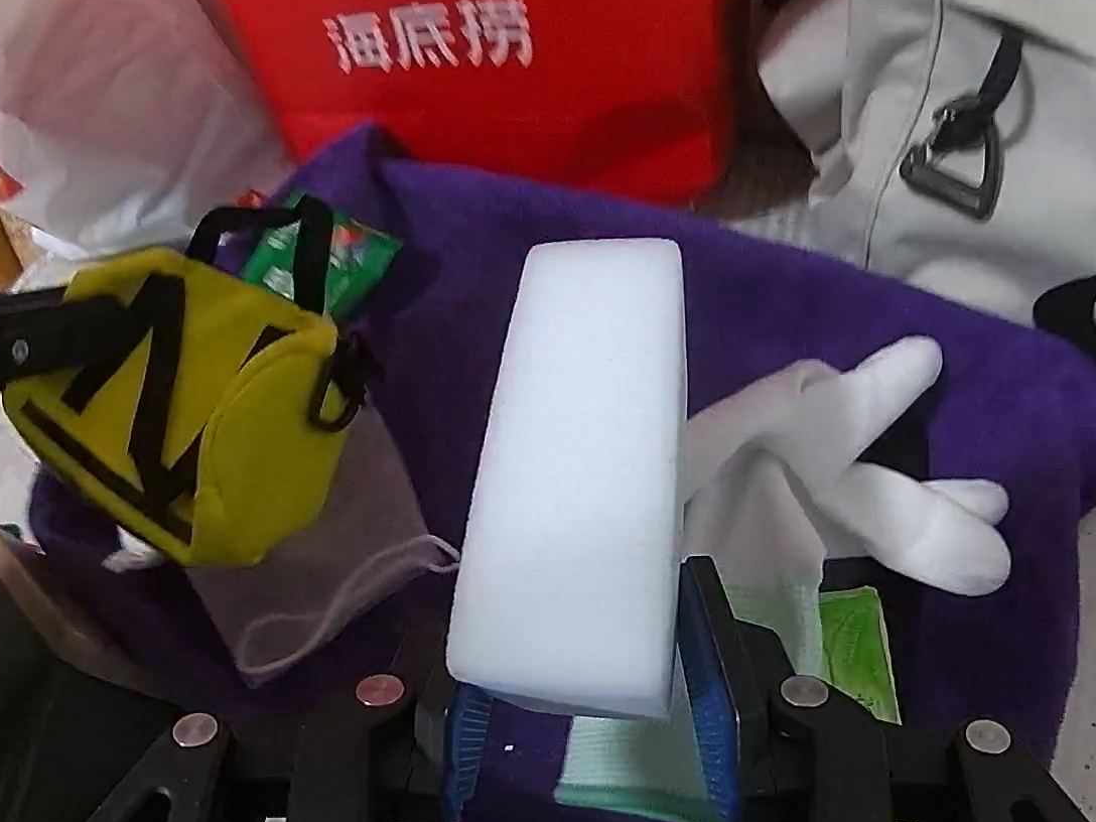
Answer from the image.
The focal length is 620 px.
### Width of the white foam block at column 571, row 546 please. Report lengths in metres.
I'd estimate 0.030 metres.

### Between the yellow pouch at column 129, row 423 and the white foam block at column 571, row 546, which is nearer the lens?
Should be the white foam block.

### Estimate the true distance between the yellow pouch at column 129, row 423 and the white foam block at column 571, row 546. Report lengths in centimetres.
Estimated: 12.6 centimetres.

